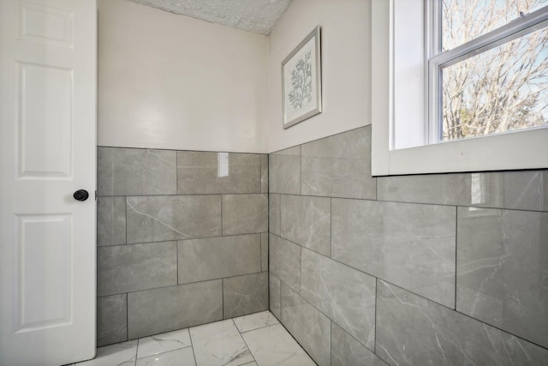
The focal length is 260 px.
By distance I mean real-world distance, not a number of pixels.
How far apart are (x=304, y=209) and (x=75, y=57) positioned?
1.68m

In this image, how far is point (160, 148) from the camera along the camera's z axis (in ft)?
6.29

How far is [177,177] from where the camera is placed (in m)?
1.95

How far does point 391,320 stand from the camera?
1.08 meters

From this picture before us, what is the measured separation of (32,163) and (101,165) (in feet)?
1.12

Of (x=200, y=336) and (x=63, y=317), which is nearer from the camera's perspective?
(x=63, y=317)

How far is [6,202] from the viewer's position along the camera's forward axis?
1461 mm

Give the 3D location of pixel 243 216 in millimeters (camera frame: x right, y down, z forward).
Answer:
(-249, 273, 2158)

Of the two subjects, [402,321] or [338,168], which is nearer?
[402,321]

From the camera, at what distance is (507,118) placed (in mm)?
852

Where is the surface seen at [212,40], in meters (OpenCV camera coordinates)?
(-0.48, -1.12, 2.09)

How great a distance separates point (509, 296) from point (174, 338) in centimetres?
192

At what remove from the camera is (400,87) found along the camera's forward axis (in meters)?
1.09

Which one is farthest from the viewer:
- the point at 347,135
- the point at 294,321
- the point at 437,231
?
the point at 294,321

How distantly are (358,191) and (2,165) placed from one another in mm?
1913

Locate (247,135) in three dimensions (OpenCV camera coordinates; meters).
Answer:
(-0.22, -0.40, 2.19)

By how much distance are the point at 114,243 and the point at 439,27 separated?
2.18 metres

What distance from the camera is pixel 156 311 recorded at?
6.23 feet

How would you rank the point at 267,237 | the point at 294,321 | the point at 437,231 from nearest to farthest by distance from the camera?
the point at 437,231 → the point at 294,321 → the point at 267,237

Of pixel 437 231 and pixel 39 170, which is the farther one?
pixel 39 170

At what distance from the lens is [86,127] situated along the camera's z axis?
63.2 inches

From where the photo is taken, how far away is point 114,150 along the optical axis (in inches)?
70.8

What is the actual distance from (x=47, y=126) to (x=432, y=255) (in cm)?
206
